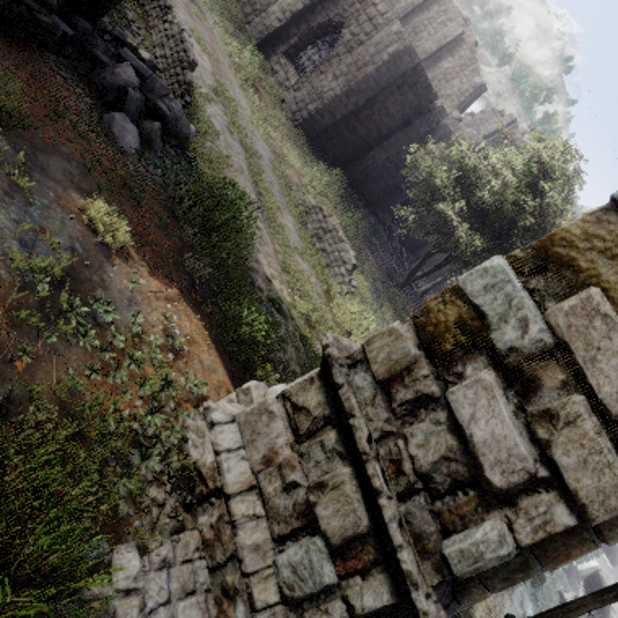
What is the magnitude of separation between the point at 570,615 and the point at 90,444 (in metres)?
10.6

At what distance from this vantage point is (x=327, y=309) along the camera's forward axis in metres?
13.2

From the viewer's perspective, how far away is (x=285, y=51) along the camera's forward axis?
22831mm

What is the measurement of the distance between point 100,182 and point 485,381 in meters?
5.95

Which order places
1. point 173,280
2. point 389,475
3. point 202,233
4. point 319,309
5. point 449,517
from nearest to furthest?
1. point 449,517
2. point 389,475
3. point 173,280
4. point 202,233
5. point 319,309

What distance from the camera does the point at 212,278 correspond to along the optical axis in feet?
30.3

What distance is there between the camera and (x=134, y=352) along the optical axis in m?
6.57

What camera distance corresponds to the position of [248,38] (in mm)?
22973

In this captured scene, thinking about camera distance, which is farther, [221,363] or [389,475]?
[221,363]

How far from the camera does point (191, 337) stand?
7811mm

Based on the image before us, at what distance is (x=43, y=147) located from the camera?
282 inches

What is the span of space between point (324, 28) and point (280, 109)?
468 centimetres

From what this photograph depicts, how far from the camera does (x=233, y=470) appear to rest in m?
6.45

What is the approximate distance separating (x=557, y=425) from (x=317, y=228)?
11558 millimetres

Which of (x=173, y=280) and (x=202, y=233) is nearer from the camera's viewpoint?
(x=173, y=280)

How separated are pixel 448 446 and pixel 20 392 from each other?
4.07 meters

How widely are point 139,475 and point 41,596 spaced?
1.50 m

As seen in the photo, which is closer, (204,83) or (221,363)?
(221,363)

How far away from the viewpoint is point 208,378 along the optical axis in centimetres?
773

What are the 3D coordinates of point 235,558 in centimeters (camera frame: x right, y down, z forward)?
(-76, 269, 607)

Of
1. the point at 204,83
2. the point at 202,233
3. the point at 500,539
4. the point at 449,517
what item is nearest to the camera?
the point at 500,539

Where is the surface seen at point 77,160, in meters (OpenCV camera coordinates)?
(-3.22, -2.13, 7.68)

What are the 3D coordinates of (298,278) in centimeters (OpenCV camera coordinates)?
(-20, -75, 1247)
